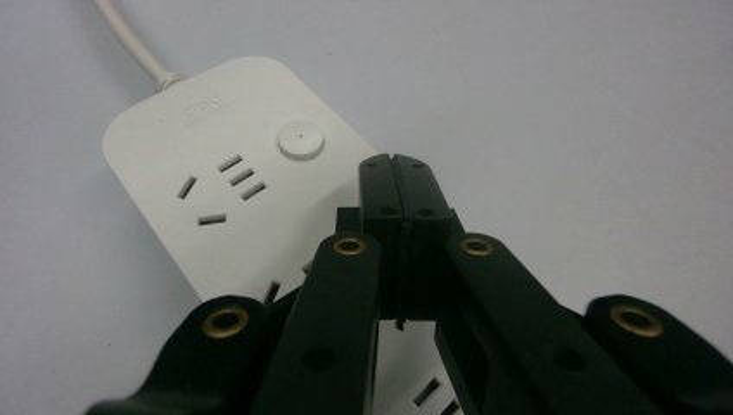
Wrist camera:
Question: What's the actual width across the round button? Use inches. Number only.
Answer: 0.6

Question: Roughly how far is the round button located at (301, 142) from the power strip located at (235, 154) in the actual scene? Use inches. Number only.
Answer: 0.8

Question: Please tell me the depth of the power strip as seen from the camera. Use inches. Number only.
Answer: 4.6

Question: In this picture, how far from the camera is the round button? Use inches. Number only.
Answer: 4.7

